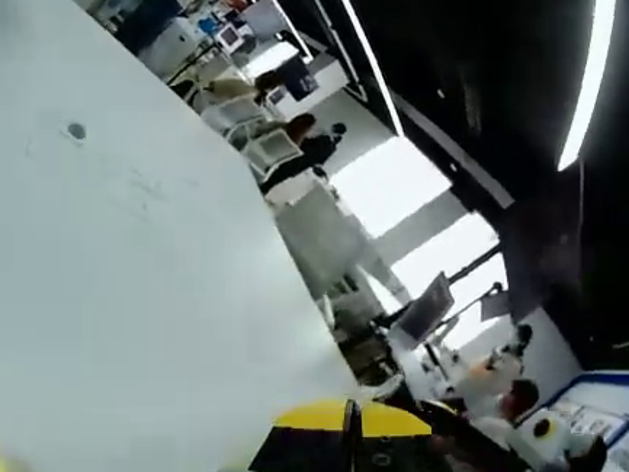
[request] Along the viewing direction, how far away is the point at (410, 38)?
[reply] 322.0 centimeters
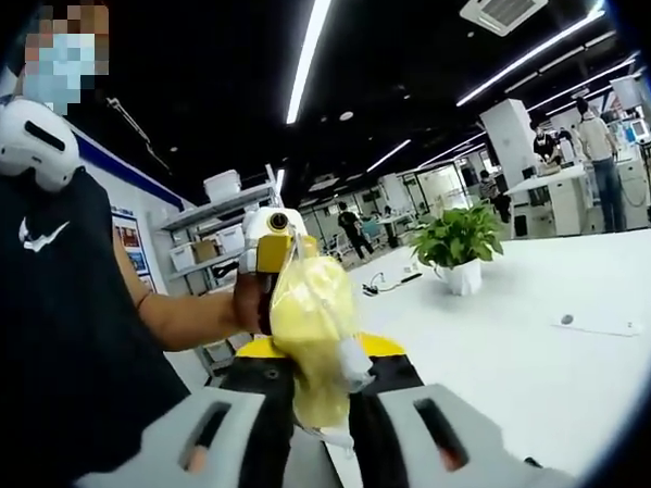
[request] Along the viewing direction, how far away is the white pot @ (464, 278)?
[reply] 70.4 centimeters
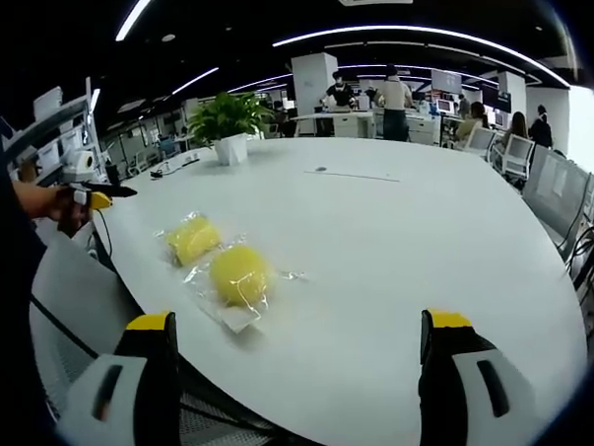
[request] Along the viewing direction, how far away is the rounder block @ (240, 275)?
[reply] 23.7 centimeters
